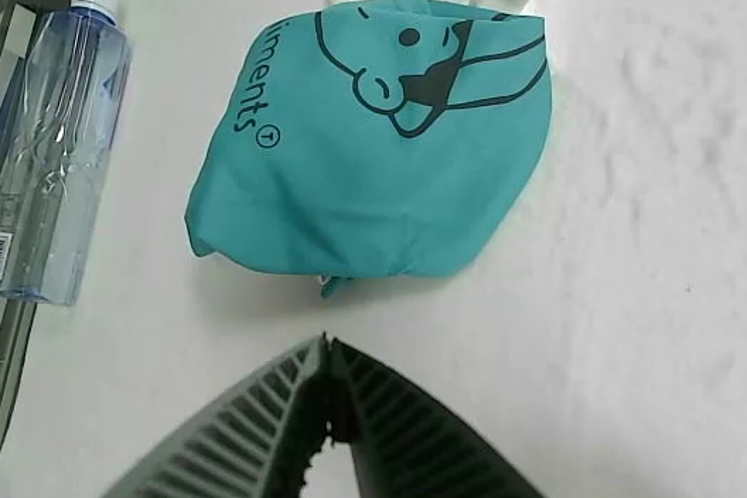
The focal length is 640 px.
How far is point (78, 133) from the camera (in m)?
0.472
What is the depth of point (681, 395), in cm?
24.3
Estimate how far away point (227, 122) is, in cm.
31.6
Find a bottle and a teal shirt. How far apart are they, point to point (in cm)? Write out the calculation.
Bottle: at (77, 65), depth ≈ 47.2 cm
Teal shirt: at (375, 147), depth ≈ 29.5 cm
Offset in the image plane ≈ 23.3 cm
Depth offset = 47.2 − 29.5 = 17.7 cm
Distance = √(offset in the image plane² + depth offset²) = √(23.3² + 17.7²) = 29.3 cm
